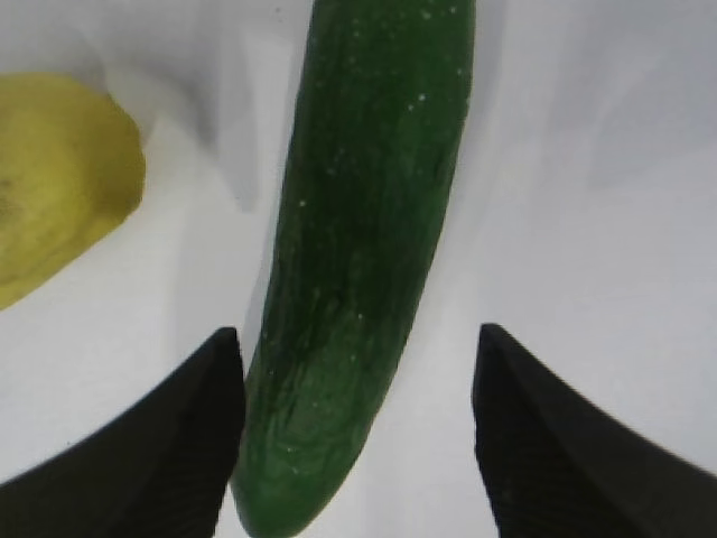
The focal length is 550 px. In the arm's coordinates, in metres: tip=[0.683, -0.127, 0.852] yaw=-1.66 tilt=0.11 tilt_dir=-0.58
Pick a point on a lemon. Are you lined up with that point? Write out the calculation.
Lemon: pixel (56, 181)
Spot straight below the gripper: (351, 331)
Error right in the picture ≈ -0.065 m
Error up in the picture ≈ 0.037 m
Picture right, in the arm's axes = (cos(yaw), sin(yaw)) = (cos(-1.66), sin(-1.66)) = (-0.089, -0.996)
Picture up, in the arm's axes = (-sin(yaw), cos(yaw)) = (0.996, -0.089)
Move = error right × picture right + error up × picture up = -0.065 × (-0.089, -0.996) + 0.037 × (0.996, -0.089) = (0.043, 0.061) m
Goal = tip + move = (0.683, -0.127) + (0.043, 0.061) = (0.726, -0.066) m
Length of the move = √(0.043² + 0.061²) = 0.075 m
Lined up (within 0.02 m)? 0.075 ≥ 0.02, so no
